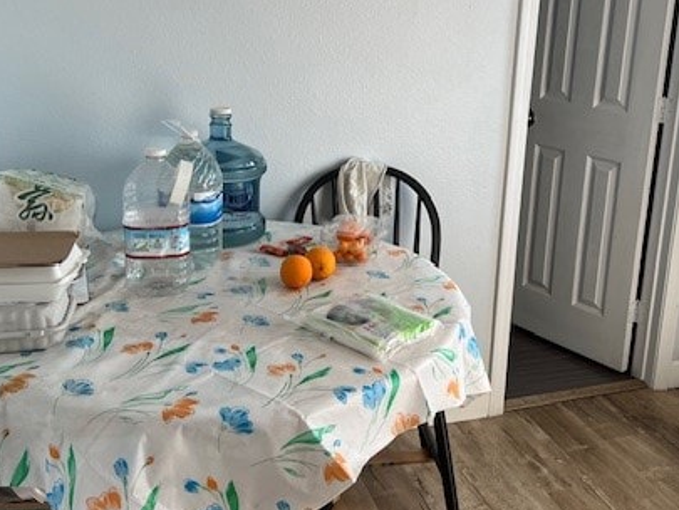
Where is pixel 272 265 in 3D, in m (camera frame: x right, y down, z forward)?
(-0.15, 0.02, 1.76)

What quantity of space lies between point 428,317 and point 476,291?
1.15m

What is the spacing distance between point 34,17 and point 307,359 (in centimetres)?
115

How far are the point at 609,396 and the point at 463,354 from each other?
64.4 inches

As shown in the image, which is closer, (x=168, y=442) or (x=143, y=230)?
(x=168, y=442)

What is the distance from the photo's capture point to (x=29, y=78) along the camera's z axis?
6.38 ft

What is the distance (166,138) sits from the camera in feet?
6.85

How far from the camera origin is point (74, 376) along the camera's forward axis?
1292 millimetres

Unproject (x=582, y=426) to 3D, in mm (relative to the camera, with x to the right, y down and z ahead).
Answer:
(823, 580, 2673)

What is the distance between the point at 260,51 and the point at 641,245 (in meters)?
1.59

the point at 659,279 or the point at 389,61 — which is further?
the point at 659,279

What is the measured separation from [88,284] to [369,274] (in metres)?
0.57

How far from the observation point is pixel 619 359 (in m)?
2.99

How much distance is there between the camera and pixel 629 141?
2766 millimetres

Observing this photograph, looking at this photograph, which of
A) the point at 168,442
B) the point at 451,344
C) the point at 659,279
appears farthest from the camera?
the point at 659,279

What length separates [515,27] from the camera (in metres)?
2.31

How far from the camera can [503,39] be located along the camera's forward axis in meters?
2.31

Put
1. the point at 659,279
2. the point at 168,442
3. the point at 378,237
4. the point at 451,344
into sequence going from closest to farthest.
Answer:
1. the point at 168,442
2. the point at 451,344
3. the point at 378,237
4. the point at 659,279

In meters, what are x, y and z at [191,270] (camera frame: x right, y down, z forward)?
(-0.31, 0.03, 1.72)

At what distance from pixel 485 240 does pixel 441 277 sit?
85 cm

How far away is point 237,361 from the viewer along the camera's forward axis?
133 cm

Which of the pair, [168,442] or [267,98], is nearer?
[168,442]

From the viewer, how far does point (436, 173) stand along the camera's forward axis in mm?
2387
